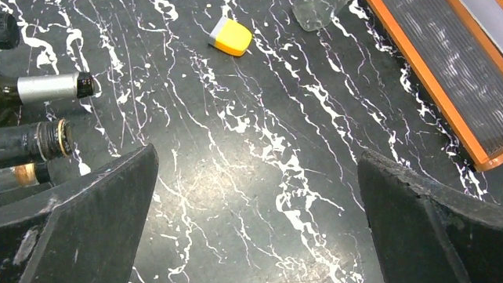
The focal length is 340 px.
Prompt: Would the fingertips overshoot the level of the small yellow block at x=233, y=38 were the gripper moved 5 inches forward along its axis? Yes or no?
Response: No.

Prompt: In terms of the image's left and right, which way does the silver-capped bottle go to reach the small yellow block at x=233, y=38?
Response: Right.

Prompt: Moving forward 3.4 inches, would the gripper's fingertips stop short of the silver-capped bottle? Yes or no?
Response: Yes.

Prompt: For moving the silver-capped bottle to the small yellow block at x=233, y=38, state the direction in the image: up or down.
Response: Up.

